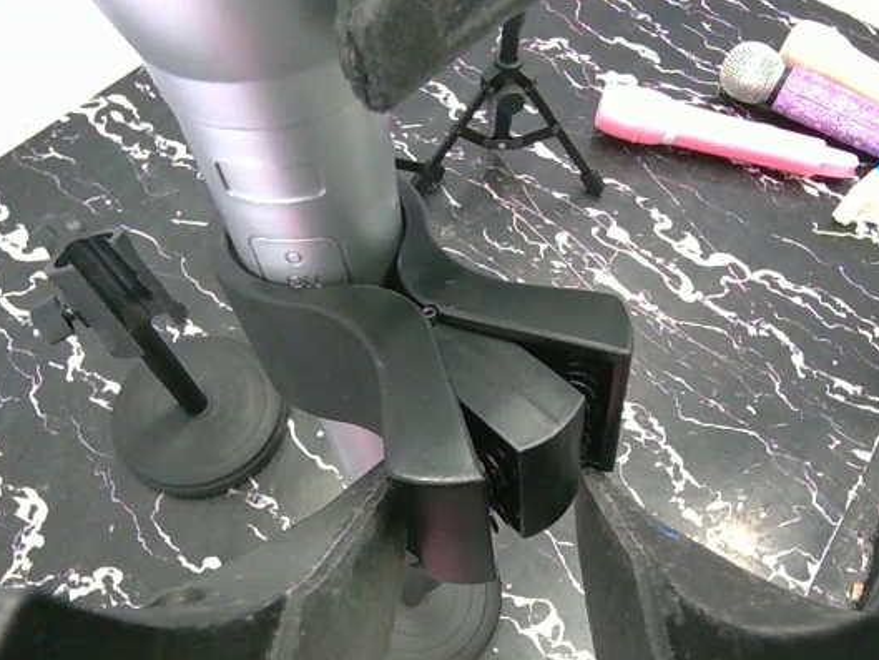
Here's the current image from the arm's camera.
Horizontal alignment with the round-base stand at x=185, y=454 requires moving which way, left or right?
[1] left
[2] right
1
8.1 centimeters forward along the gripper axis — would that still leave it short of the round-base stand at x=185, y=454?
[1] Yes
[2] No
1
